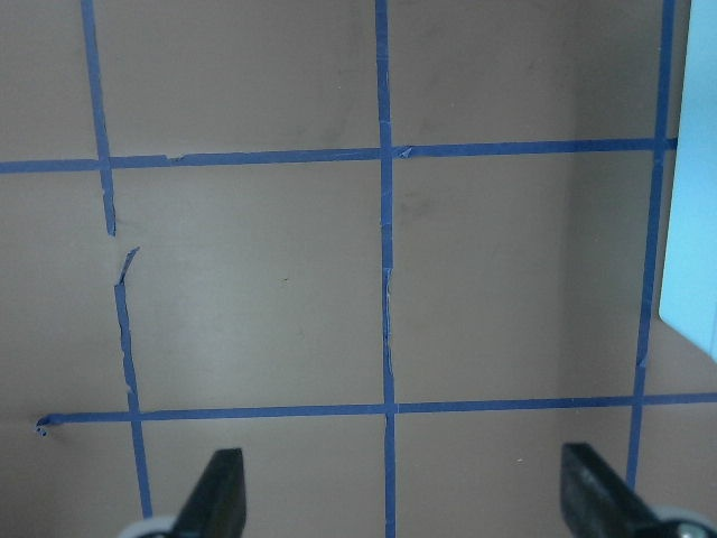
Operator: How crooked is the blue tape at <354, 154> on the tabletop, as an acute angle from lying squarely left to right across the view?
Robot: Around 2°.
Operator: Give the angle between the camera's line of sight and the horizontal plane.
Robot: Around 77°.
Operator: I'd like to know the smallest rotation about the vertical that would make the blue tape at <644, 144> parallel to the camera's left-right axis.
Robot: Around 2°.
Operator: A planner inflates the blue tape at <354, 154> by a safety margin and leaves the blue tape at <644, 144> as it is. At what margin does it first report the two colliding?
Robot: Around 0.012 meters.
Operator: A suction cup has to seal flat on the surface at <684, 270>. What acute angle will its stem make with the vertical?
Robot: Around 87°.
